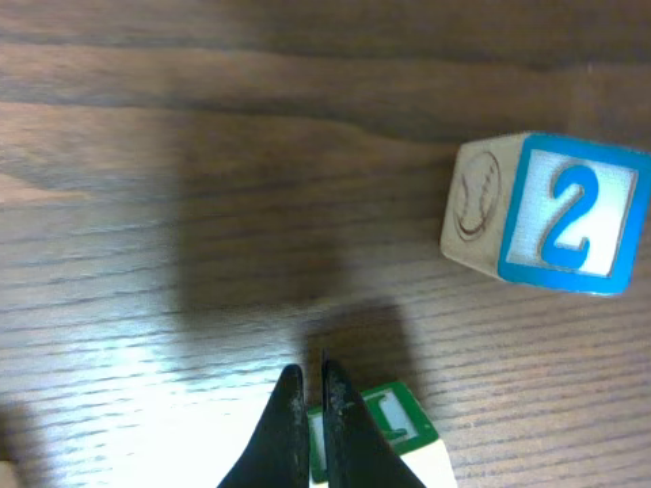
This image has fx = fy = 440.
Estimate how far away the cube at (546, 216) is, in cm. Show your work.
Physical size: about 3.0 cm
Endpoints: (533, 284), (562, 135)
Apparent size = sqrt((562 - 533)^2 + (284 - 135)^2) = 152 px
Depth = focal length * physical size / apparent size = 440 * 3.0 / 152 = 8.7 cm
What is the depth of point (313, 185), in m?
0.112
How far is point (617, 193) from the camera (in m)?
0.087
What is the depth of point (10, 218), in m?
0.107
